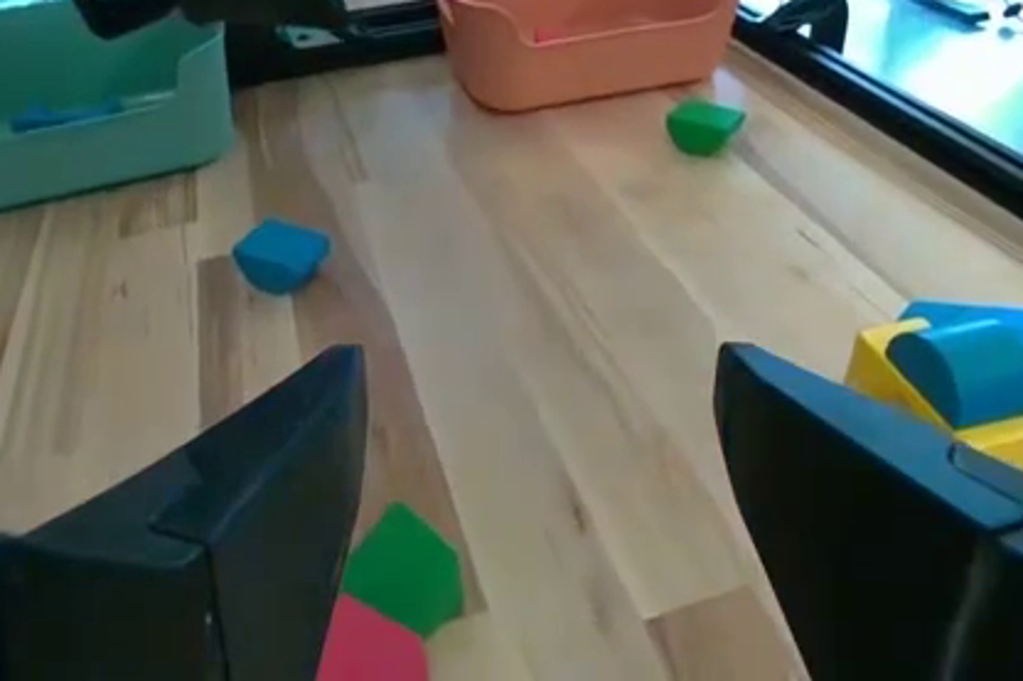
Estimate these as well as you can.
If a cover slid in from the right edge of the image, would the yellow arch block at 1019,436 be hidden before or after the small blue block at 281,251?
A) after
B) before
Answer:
B)
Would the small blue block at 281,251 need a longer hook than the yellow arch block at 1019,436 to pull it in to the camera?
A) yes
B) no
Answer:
A)
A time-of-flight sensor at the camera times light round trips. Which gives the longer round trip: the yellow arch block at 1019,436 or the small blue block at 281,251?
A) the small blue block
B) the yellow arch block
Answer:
A)
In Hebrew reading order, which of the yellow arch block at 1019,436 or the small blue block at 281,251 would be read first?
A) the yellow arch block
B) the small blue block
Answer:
A)
